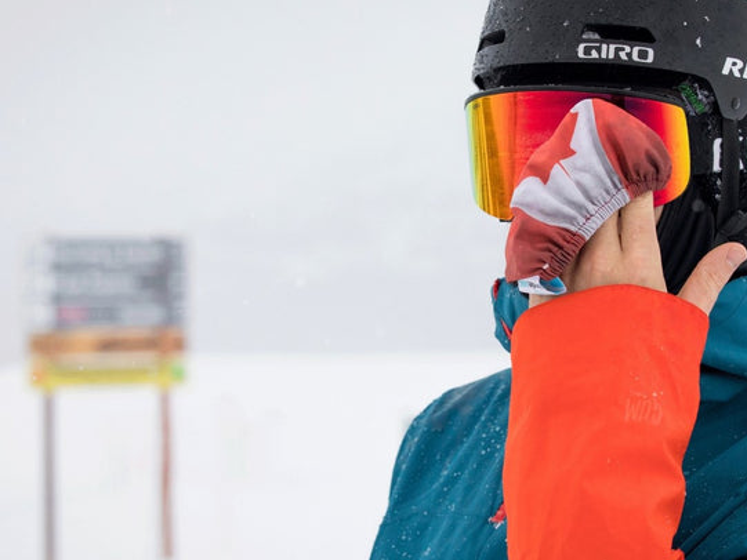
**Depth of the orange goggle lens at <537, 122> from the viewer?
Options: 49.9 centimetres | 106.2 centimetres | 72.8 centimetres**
106.2 centimetres

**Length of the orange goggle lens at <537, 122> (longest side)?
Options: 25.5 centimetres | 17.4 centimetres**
17.4 centimetres

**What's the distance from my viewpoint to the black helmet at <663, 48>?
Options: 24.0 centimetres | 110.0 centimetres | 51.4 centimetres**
110.0 centimetres

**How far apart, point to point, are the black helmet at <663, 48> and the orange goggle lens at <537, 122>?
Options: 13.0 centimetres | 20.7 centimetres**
13.0 centimetres

